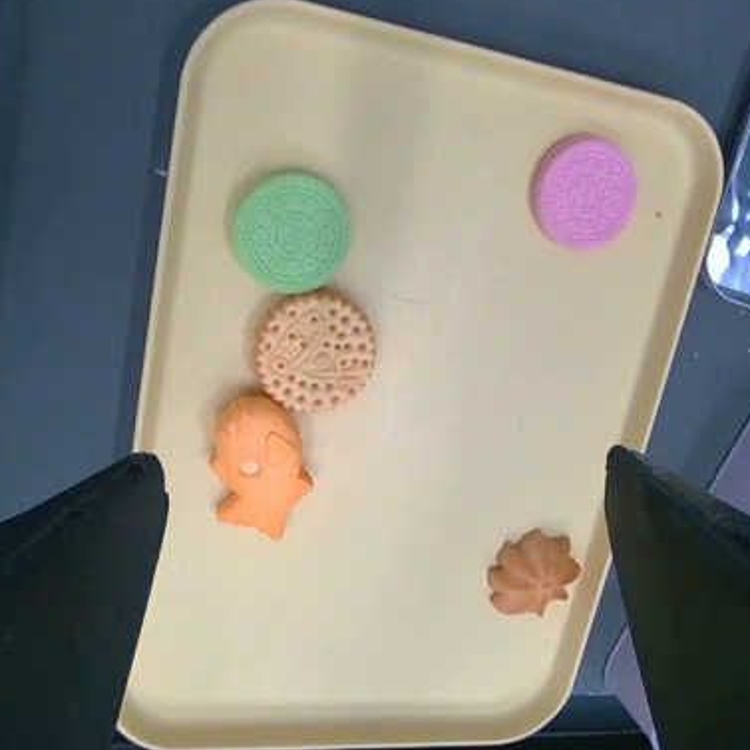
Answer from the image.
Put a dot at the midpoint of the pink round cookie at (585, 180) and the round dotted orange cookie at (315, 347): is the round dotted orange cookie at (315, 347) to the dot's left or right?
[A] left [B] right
[A]
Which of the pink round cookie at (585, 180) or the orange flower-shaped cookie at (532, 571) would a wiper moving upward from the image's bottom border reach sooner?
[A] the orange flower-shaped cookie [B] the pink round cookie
[A]
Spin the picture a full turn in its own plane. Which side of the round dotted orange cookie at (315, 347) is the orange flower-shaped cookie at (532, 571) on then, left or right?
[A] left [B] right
[B]
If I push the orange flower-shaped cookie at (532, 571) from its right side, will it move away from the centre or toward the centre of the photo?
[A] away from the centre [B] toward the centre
[B]
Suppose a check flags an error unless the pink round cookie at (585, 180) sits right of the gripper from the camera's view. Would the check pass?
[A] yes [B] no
[A]
